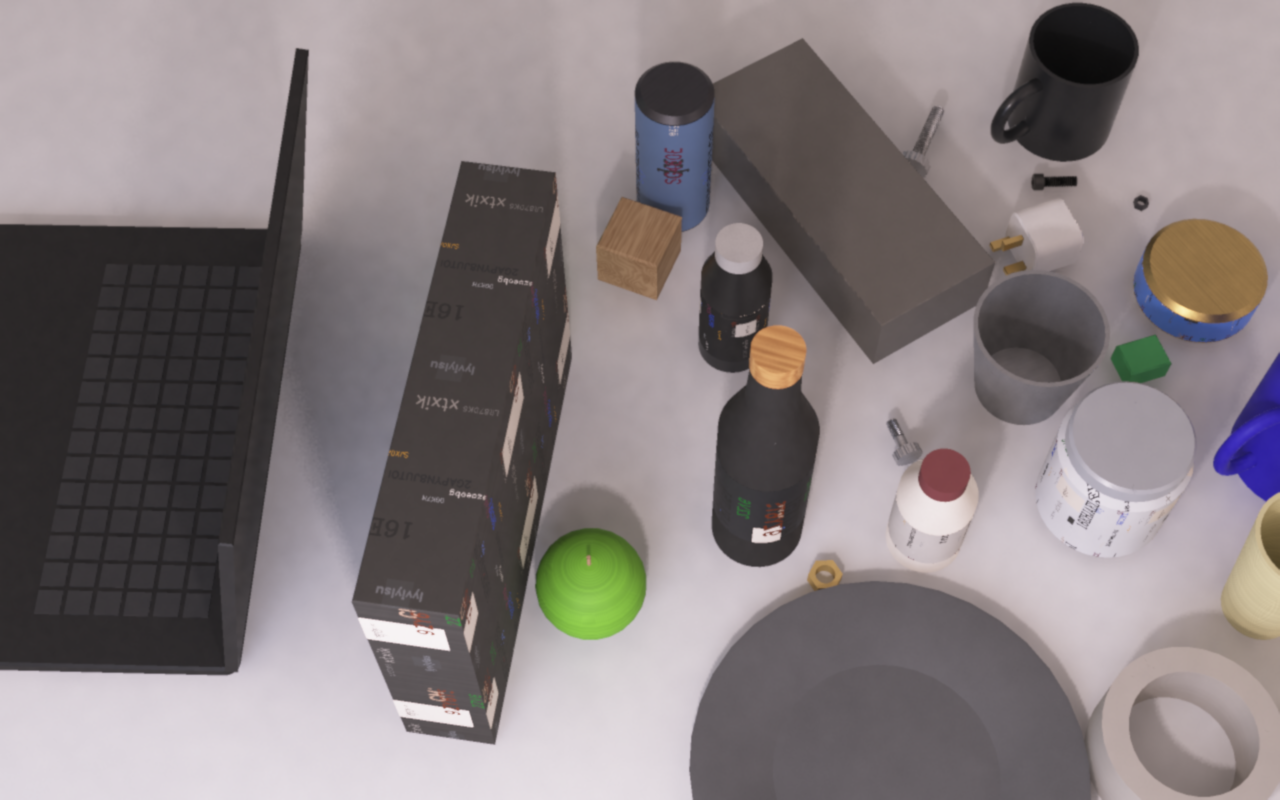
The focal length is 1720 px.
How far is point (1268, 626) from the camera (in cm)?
106.3
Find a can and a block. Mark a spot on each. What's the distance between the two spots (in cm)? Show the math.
Can: at (674, 140), depth ≈ 113.9 cm
Block: at (1141, 360), depth ≈ 116.4 cm
Gap across the image ≈ 34.8 cm
Depth gap = 116.4 - 113.9 = 2.5 cm
Distance = sqrt(gap across the image^2 + depth gap^2) = sqrt(34.8^2 + 2.5^2) = 34.9 cm
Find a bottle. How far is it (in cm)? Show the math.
Pixel: (765, 455)
Edge pixels: (717, 438), (815, 454)
Apparent span = sqrt((815 - 717)^2 + (454 - 438)^2) = 99 px
Physical span ≈ 5.7 cm
Depth = focal length * physical span / apparent span = 1720 * 5.7 / 99 = 99.0 cm
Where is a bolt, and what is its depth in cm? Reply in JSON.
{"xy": [1051, 181], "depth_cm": 124.8}
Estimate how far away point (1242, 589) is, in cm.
105.1
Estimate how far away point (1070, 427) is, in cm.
105.5
